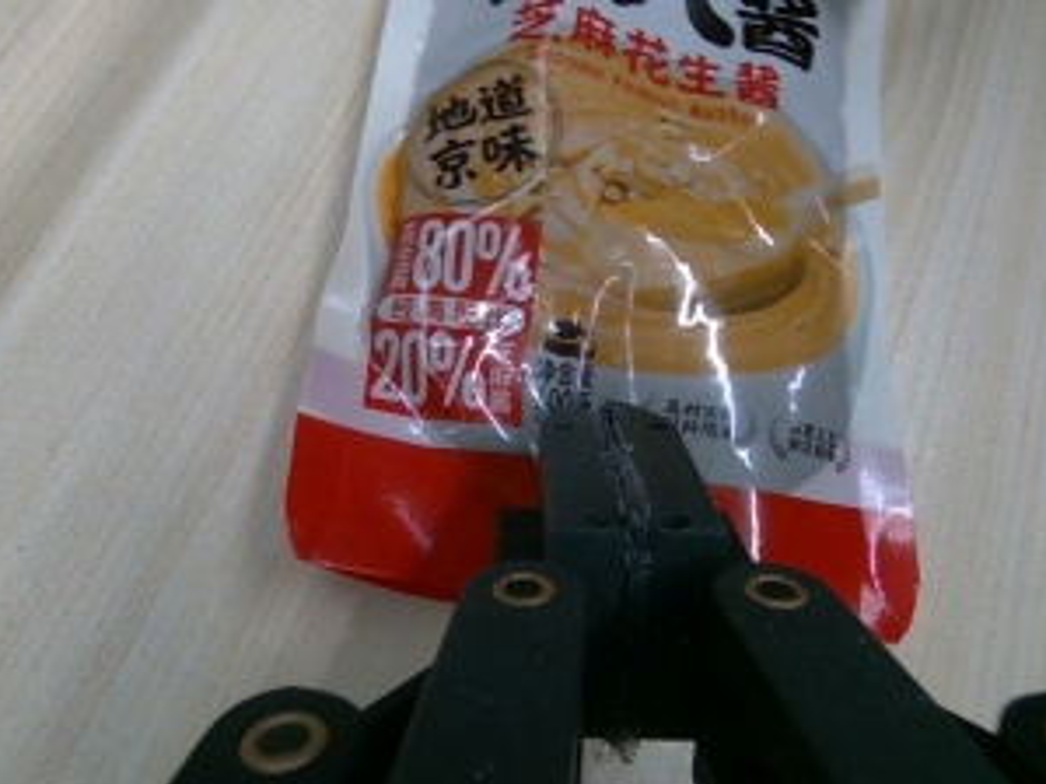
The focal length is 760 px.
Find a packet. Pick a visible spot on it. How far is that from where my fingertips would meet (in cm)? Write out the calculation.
Where the fingertips would meet: pixel (600, 470), depth ≈ 11.4 cm
Packet: pixel (613, 243), depth ≈ 11.0 cm
Forward = object depth − fingertip depth = 11.0 − 11.4 = -0.4 cm
Right of the fingertips ≈ 0.2 cm
Down from the fingertips ≈ -3.3 cm
Total distance = √(forward² + right² + down²) = √((-0.4)² + 0.2² + (-3.3)²) = 3.3 cm
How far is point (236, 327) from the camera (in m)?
0.114
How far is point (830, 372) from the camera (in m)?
0.117
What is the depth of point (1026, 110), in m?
0.158
